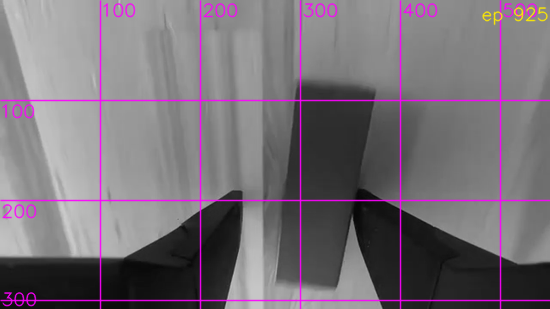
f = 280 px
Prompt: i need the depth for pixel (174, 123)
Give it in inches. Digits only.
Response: 4.0

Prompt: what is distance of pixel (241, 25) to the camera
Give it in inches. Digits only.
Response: 3.5

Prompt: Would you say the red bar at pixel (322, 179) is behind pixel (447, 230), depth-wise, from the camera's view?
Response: no

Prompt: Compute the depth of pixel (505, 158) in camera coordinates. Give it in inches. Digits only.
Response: 3.9

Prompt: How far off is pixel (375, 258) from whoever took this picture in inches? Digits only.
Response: 3.5

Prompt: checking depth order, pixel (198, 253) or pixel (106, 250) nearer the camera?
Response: pixel (198, 253)

